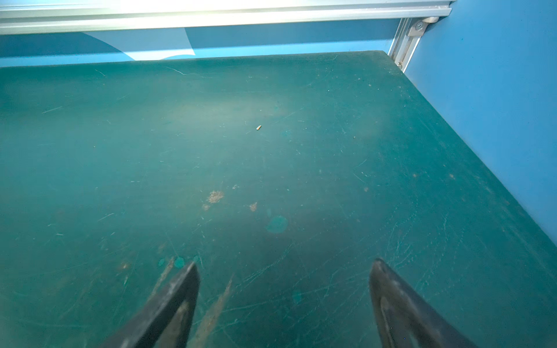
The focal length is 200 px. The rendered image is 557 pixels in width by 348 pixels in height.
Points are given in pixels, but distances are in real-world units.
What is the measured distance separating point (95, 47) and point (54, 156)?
24.9cm

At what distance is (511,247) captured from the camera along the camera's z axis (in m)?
0.167

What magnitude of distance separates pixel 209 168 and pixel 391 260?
0.194 meters

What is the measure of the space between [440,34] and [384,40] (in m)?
0.087

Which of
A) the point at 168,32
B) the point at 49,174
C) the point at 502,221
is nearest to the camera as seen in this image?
the point at 502,221

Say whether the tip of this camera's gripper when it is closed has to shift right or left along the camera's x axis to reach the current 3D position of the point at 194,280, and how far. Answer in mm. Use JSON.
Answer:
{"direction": "left", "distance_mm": 40}

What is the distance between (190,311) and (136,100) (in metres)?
0.309

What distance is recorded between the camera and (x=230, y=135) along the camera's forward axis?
25.0cm

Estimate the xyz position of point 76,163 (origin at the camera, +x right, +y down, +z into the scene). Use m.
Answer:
(-0.233, 0.004, 0.222)

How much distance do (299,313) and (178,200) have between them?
143 millimetres

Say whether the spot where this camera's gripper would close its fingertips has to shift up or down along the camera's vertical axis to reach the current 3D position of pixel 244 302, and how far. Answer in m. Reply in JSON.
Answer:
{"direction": "down", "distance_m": 0.048}

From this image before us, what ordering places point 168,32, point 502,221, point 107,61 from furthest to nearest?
point 107,61 → point 168,32 → point 502,221

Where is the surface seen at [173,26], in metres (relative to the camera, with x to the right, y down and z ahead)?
(-0.171, -0.199, 0.311)

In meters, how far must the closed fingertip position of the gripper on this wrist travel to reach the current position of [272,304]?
0.070

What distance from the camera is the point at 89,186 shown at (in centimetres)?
20.4

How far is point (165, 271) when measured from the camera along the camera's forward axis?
157mm

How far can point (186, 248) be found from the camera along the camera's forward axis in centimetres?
16.8

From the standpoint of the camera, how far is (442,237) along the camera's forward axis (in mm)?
173

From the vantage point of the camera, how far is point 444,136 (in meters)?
0.247

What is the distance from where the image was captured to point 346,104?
0.948ft

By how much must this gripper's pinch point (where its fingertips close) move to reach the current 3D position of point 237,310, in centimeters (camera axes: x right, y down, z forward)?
(-3.0, 5.2, 4.7)

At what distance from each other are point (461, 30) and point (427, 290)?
34.6 cm

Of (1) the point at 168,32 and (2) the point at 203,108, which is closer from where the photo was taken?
(2) the point at 203,108

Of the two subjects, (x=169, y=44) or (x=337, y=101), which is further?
(x=169, y=44)

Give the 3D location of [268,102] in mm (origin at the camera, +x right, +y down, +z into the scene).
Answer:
(-18, -81, 293)

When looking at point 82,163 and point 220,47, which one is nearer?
point 82,163

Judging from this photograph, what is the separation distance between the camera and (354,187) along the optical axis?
20.4 centimetres
